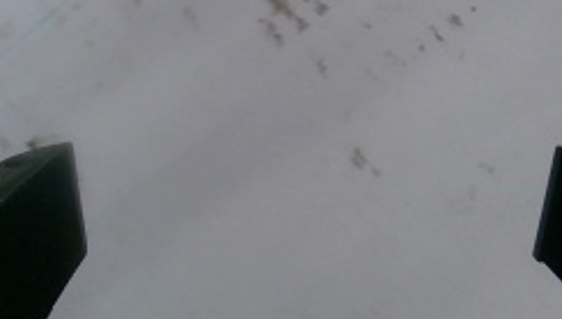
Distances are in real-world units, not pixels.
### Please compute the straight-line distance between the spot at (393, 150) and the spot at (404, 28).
5.4 centimetres

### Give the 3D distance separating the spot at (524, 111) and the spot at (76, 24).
20.4 centimetres

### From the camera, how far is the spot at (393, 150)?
22.7 centimetres

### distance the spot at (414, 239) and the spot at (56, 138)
16.8 centimetres

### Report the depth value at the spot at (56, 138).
21.7 centimetres

